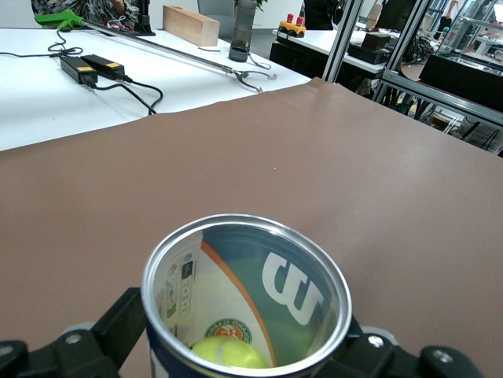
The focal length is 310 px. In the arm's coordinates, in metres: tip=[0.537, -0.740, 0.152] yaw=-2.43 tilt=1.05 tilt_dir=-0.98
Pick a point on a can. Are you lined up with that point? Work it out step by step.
Can: at (244, 277)
Going straight down, the gripper lands at: (234, 310)
Error right in the image ≈ 0.001 m
Error up in the image ≈ 0.009 m
Image right, in the arm's axes = (cos(yaw), sin(yaw)) = (cos(-2.43), sin(-2.43)) = (-0.757, -0.653)
Image up, in the arm's axes = (-sin(yaw), cos(yaw)) = (0.653, -0.757)
Move = error right * image right + error up * image up = 0.001 * (-0.757, -0.653) + 0.009 * (0.653, -0.757) = (0.005, -0.007) m
Target = tip + move = (0.537, -0.740) + (0.005, -0.007) = (0.542, -0.747) m
Distance to move = sqrt(0.005^2 + (-0.007)^2) = 0.009 m
Lined up (within 0.02 m)? 0.009 < 0.02, so yes
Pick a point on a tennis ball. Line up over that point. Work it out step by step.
Tennis ball: at (228, 350)
Going straight down, the gripper lands at: (234, 310)
Error right in the image ≈ -0.002 m
Error up in the image ≈ -0.019 m
Image right, in the arm's axes = (cos(yaw), sin(yaw)) = (cos(-2.43), sin(-2.43)) = (-0.757, -0.653)
Image up, in the arm's axes = (-sin(yaw), cos(yaw)) = (0.653, -0.757)
Move = error right * image right + error up * image up = -0.002 * (-0.757, -0.653) + (-0.019) * (0.653, -0.757) = (-0.011, 0.016) m
Target = tip + move = (0.537, -0.740) + (-0.011, 0.016) = (0.526, -0.724) m
Distance to move = sqrt((-0.011)^2 + 0.016^2) = 0.019 m
Lined up before the move (within 0.02 m)? 0.019 < 0.02, so yes
